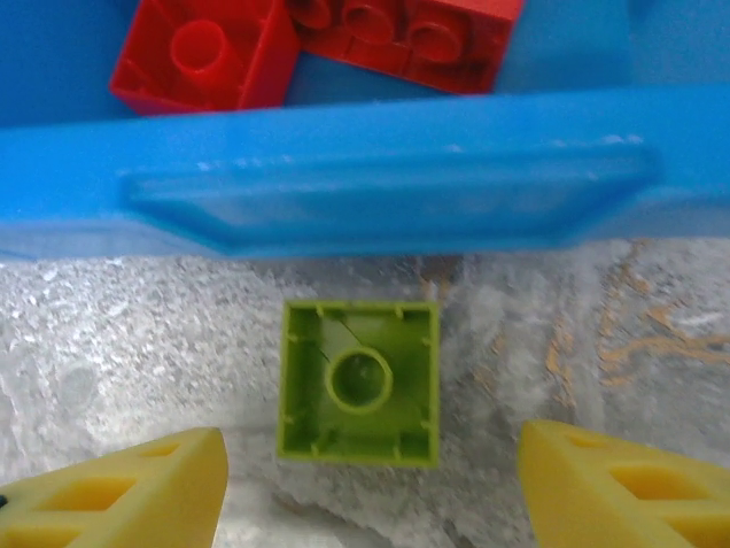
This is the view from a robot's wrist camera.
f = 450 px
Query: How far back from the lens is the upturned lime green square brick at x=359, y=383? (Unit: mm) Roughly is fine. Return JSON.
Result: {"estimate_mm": 103}
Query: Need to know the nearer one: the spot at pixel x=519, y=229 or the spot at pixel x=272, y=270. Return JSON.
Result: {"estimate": "spot at pixel x=519, y=229"}
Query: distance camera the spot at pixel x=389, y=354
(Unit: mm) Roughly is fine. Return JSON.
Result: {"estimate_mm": 103}
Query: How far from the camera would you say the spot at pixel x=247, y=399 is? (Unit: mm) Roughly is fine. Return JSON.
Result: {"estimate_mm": 113}
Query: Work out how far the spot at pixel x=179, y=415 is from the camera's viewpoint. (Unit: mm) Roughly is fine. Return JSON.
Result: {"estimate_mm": 114}
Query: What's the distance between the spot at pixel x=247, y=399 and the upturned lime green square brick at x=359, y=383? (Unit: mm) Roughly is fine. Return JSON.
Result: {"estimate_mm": 31}
